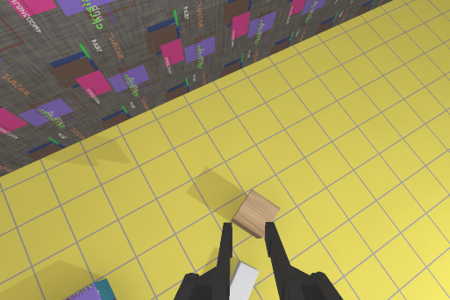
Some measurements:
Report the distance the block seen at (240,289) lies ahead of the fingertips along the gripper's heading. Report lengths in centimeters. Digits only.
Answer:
2.4
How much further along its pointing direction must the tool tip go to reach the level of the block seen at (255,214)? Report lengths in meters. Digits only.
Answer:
0.057
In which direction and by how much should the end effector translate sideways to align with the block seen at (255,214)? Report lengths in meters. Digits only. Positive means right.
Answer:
0.011
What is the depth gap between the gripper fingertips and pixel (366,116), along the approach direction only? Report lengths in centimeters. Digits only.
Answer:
18.8
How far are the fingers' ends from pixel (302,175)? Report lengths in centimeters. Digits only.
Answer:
14.8
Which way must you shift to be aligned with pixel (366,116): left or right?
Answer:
right
